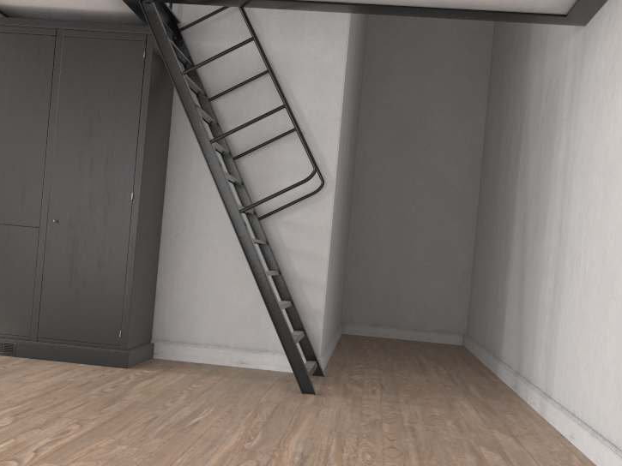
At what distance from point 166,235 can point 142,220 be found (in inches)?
20.0

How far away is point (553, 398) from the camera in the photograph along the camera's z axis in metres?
4.64

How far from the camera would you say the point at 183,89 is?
500 cm

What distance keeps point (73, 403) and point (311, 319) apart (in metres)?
2.20

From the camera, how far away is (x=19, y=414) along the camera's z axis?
11.7 feet

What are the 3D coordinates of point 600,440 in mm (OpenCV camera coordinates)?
(1372, 985, 3580)

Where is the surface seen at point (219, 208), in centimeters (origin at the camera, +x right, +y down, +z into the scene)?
(-70, -19, 583)

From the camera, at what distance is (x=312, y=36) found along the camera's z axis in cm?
583

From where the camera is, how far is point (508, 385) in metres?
6.01

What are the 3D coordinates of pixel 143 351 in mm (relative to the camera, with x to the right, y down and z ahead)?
(-1228, 872, 5533)

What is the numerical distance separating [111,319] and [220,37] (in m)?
2.31

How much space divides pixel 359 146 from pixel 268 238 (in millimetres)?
3833

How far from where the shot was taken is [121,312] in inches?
206

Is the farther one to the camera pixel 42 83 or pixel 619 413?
pixel 42 83

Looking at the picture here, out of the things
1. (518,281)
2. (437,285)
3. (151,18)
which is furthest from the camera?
(437,285)

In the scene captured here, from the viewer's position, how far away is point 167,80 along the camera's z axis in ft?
18.7

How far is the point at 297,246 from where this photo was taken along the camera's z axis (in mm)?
5764

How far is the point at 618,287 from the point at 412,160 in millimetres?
5768

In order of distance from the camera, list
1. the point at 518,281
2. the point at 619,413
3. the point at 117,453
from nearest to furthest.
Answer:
the point at 117,453 < the point at 619,413 < the point at 518,281

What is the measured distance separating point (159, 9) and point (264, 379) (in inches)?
108

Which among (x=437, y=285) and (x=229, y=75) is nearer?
(x=229, y=75)

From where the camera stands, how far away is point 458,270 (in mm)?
9178

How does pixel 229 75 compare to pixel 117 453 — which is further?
pixel 229 75
